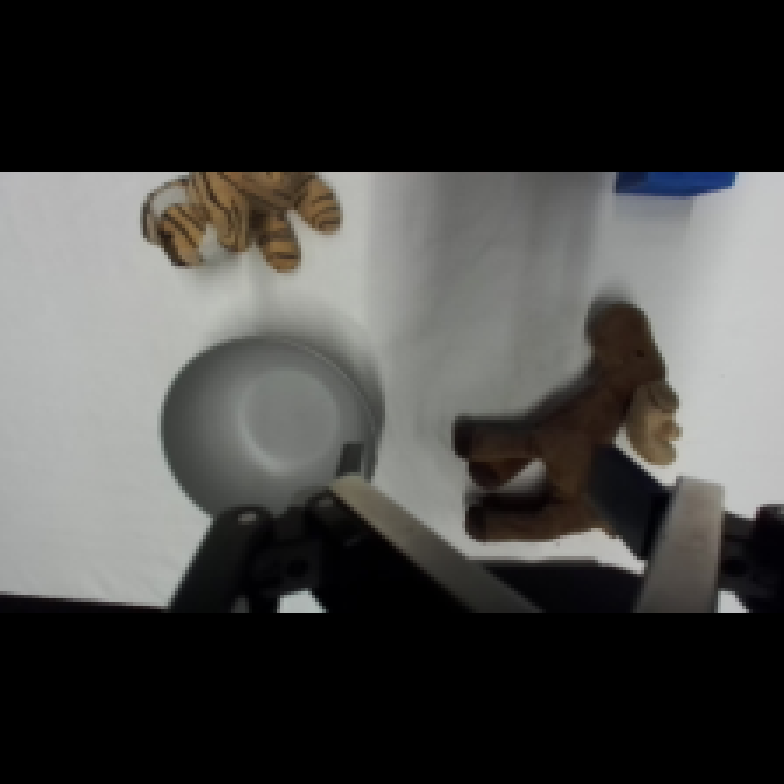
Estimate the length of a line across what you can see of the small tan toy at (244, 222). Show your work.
True span ≈ 13.5 cm
Edge pixels: (145, 222), (337, 222)
Span in the image = 337 − 145 = 192 px
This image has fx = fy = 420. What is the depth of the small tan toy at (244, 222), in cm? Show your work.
Distance from the camera = focal length × true span / span in the image = 420 × 13.5 / 192 = 29.5 cm
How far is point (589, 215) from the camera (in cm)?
32.7
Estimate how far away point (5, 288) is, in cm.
37.8
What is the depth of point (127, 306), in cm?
37.4
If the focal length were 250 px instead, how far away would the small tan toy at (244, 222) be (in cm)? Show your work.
Distance from the camera = focal length × true span / span in the image = 250 × 13.5 / 192 = 17.6 cm
